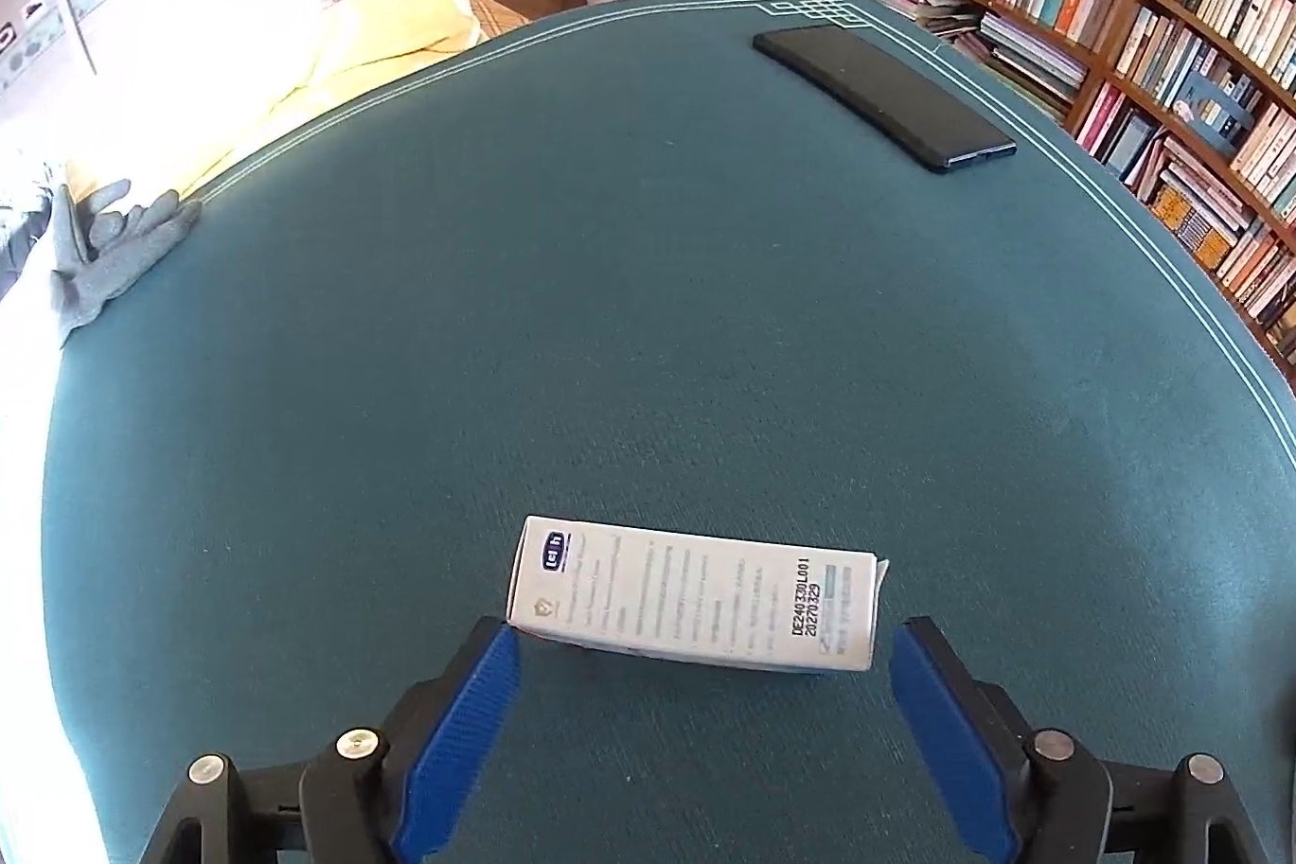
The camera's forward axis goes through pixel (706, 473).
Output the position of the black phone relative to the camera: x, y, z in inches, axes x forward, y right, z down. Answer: (10.0, 5.0, -7.4)
